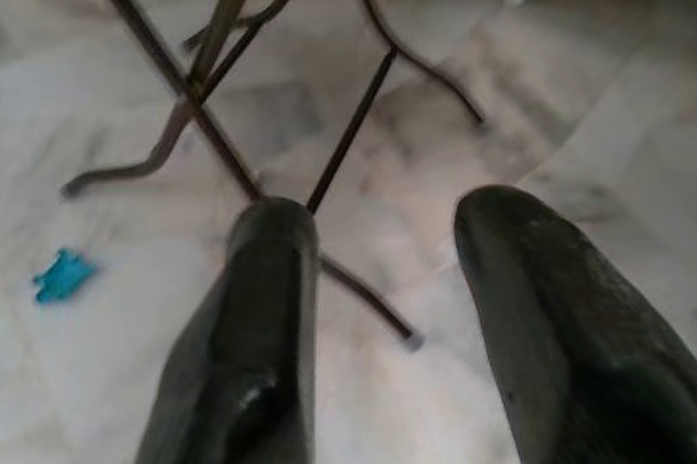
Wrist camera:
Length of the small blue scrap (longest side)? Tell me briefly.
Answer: 8.8 centimetres or so.
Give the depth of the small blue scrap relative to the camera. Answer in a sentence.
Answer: Its depth is about 80.4 centimetres.
